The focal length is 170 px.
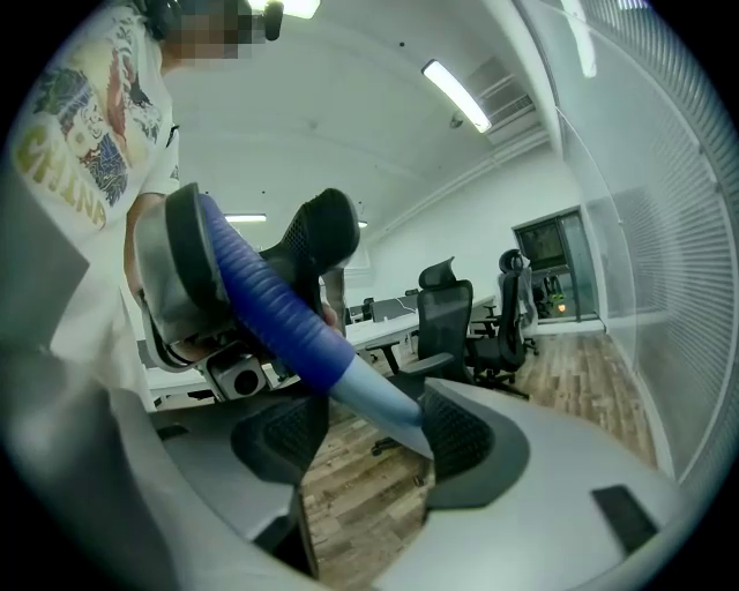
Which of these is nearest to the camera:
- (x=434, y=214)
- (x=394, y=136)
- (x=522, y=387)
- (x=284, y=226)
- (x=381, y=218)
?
(x=522, y=387)

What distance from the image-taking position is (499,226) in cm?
255.6

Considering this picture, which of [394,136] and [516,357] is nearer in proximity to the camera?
[516,357]

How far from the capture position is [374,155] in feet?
8.417

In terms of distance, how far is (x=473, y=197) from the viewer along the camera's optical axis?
2752mm

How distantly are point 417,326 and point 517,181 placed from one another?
9.872 ft

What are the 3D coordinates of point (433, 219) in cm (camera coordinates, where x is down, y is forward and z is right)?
(-172.1, 353.5, 132.3)

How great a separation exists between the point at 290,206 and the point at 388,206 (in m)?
2.415

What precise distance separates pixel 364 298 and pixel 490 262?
3.446 metres

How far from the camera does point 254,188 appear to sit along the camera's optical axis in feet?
8.590

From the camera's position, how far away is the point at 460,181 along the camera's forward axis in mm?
2716

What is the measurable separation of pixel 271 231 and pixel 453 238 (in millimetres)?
4328

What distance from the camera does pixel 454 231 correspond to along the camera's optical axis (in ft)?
10.592

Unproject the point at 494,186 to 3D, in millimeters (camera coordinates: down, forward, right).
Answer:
(-1973, 2399, 2140)

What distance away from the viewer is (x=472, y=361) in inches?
44.85

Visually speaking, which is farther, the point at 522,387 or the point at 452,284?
the point at 522,387

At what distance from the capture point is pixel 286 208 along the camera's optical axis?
3464 millimetres
